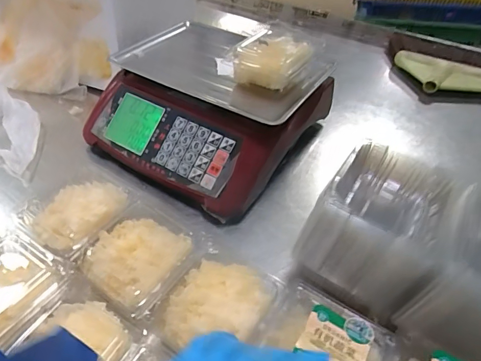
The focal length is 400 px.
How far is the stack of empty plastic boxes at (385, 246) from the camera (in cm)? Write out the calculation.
Opposite edges: (424, 161), (347, 306)
True size ≈ 18.7 cm
Apparent size = √((424 - 347)² + (306 - 161)²) = 164 px
Depth = focal length × true size / apparent size = 400 × 18.7 / 164 = 45.6 cm
